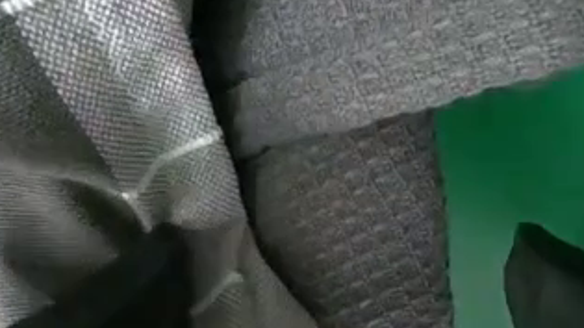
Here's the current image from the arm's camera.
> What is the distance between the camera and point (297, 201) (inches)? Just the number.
4.1
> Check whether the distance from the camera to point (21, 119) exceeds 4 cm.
Yes.
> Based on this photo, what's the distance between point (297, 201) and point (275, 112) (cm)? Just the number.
1.6
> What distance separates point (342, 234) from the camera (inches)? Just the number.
4.0
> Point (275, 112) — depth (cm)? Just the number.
10.1
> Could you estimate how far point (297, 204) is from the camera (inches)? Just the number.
4.1
